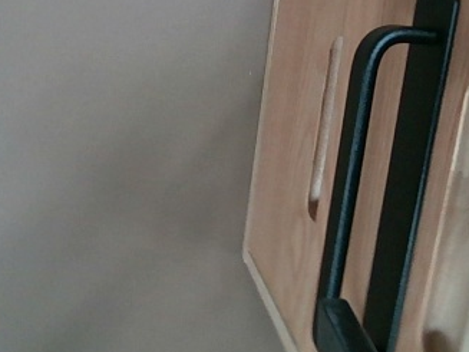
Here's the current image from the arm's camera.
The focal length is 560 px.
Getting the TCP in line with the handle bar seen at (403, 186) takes eleven centimetres right and zero centimetres up.
